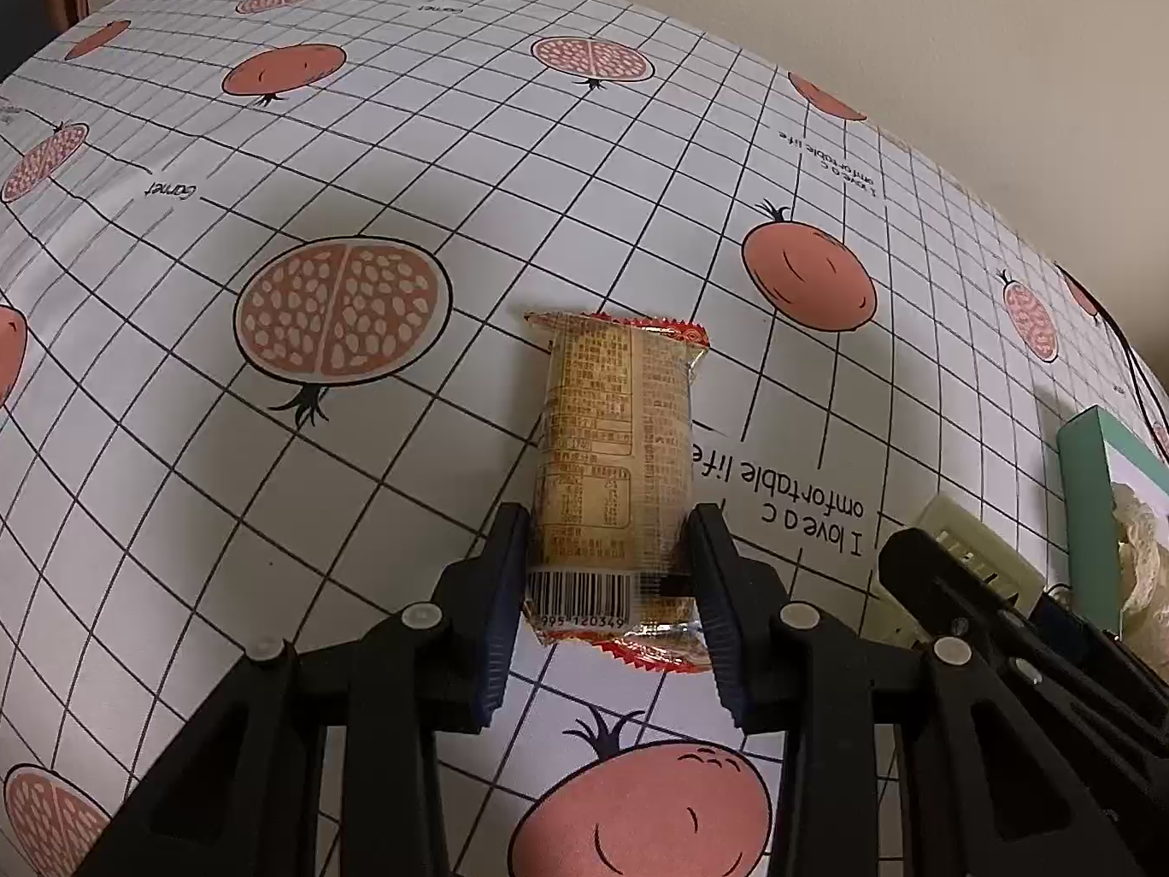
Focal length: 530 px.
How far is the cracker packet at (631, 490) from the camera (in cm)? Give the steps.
True size ~ 3.6 cm
Edges: (536, 489), (693, 492)
Size in pixels = sqrt((693 - 536)**2 + (492 - 489)**2) = 157 px
Depth = focal length * true size / size in pixels = 530 * 3.6 / 157 = 12.2 cm
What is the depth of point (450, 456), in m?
0.14
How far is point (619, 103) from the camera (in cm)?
24.0
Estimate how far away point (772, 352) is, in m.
0.18
